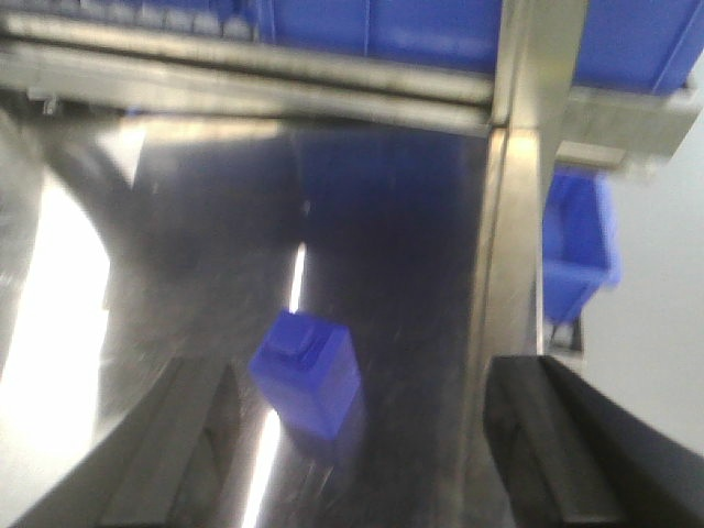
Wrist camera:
Prompt: Work out how far pixel (x=62, y=107) is from the camera's viewpoint. [mm]
Response: 604 millimetres

Prompt: Estimate how far from the lens pixel (x=304, y=34) is. [mm]
Response: 558 millimetres

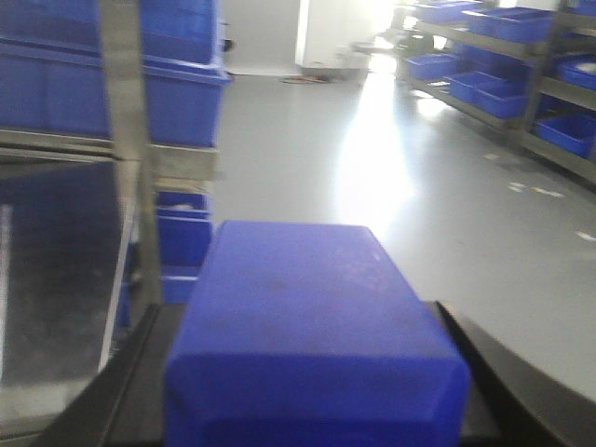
Prompt: Work out how far pixel (x=82, y=259) is from the camera's viewpoint. [mm]
Response: 546 millimetres

Prompt: Estimate how far from the lens pixel (x=562, y=306) is. [mm]
Response: 2146 millimetres

